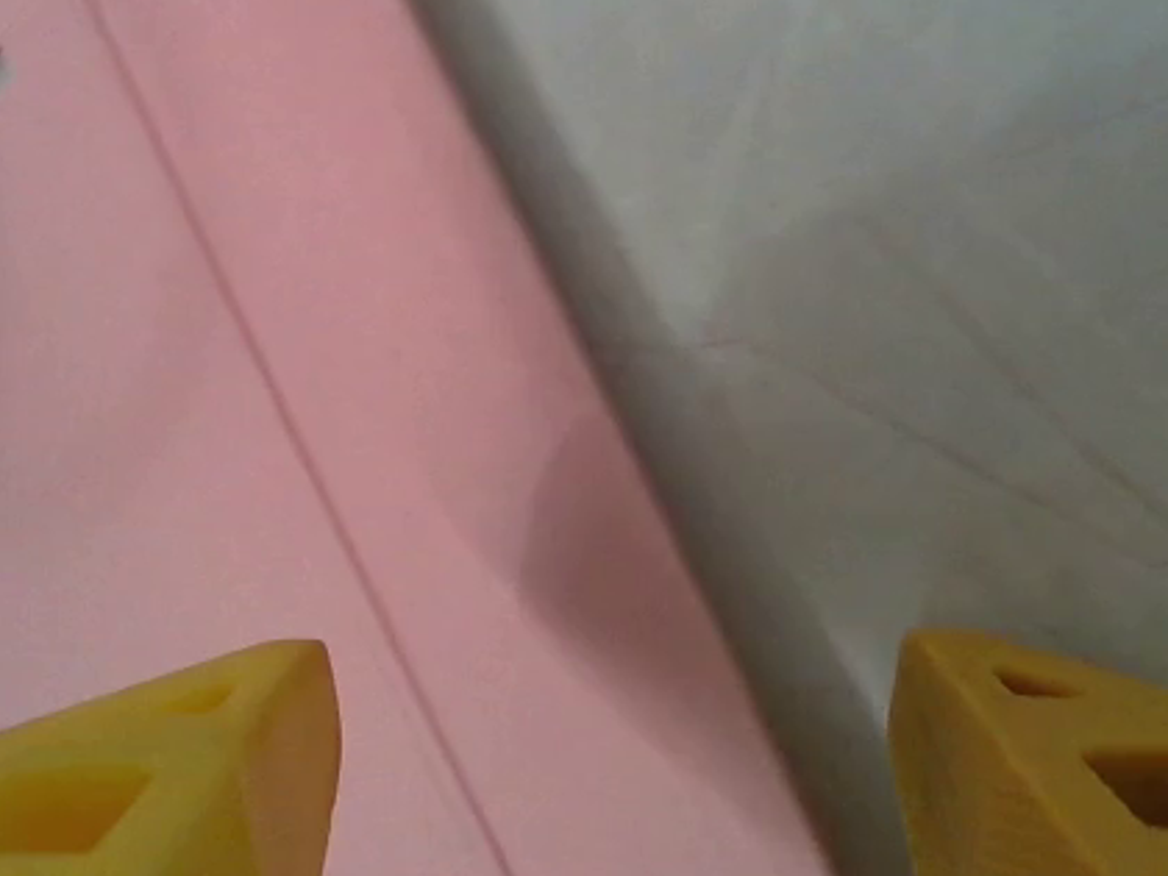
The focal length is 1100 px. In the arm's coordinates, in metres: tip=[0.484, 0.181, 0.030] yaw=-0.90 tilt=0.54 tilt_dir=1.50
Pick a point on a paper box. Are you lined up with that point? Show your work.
Paper box: at (137, 454)
Going straight down, the gripper lands at: (668, 634)
Offset right in the image ≈ -0.072 m
Offset up in the image ≈ 0.010 m
Image right, in the arm's axes = (cos(yaw), sin(yaw)) = (cos(-0.90), sin(-0.90)) = (0.622, -0.783)
Image up, in the arm's axes = (-sin(yaw), cos(yaw)) = (0.783, 0.622)
Move = offset right × image right + offset up × image up = -0.072 × (0.622, -0.783) + 0.010 × (0.783, 0.622) = (-0.037, 0.063) m
Target = tip + move = (0.484, 0.181) + (-0.037, 0.063) = (0.447, 0.244) m
Length of the move = √((-0.037)² + 0.063²) = 0.073 m
Lined up (within 0.02 m)? 0.073 ≥ 0.02, so no
